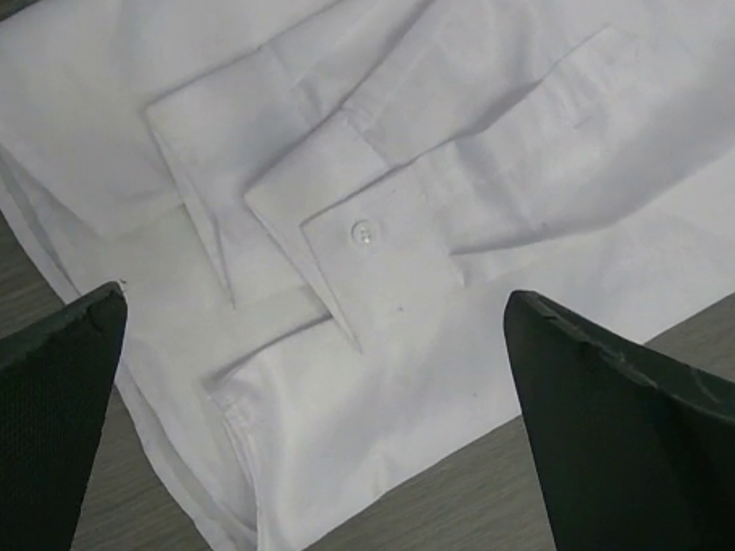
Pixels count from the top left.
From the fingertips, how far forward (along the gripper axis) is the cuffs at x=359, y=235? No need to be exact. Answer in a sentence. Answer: The axial distance from the jaws to the cuffs at x=359, y=235 is 10 centimetres.
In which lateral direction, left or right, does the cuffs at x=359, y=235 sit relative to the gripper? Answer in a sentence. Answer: To center on the cuffs at x=359, y=235, the arm must translate right.
